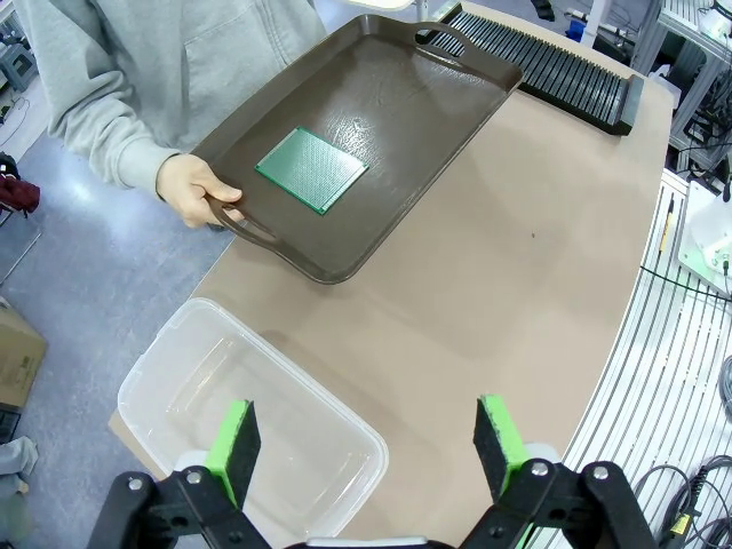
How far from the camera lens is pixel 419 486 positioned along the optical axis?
1.600ft

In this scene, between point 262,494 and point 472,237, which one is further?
point 472,237

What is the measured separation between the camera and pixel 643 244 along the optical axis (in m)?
0.581

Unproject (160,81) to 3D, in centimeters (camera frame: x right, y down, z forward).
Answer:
(-32.3, -31.2, 54.2)

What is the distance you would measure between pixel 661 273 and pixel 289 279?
0.725 metres

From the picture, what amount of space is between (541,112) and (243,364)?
683 mm

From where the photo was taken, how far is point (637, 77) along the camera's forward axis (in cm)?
65.4

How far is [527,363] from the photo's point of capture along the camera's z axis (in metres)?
0.535

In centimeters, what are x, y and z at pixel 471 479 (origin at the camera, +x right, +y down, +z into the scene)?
(13.8, 26.1, 48.5)

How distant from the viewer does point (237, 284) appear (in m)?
0.618

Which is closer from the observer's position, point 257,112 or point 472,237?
point 257,112

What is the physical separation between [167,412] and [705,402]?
0.965m

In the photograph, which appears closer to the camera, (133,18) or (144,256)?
(133,18)

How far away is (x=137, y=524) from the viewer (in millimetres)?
74

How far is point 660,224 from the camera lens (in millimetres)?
738

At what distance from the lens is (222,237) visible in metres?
1.648

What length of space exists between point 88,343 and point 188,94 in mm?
1454
